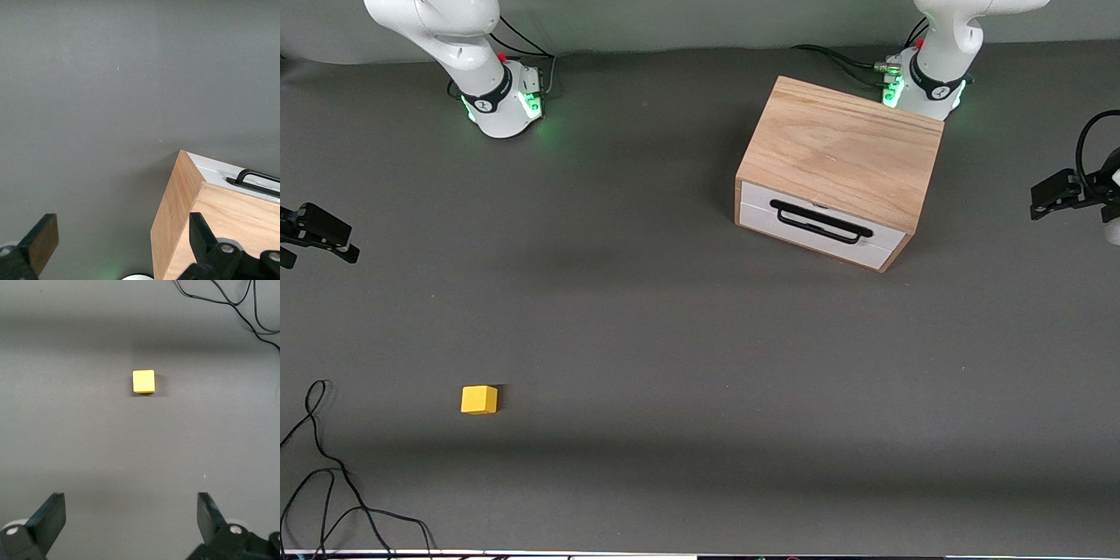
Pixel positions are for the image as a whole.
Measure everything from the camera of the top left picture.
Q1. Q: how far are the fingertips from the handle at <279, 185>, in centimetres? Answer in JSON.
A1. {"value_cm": 43.6}

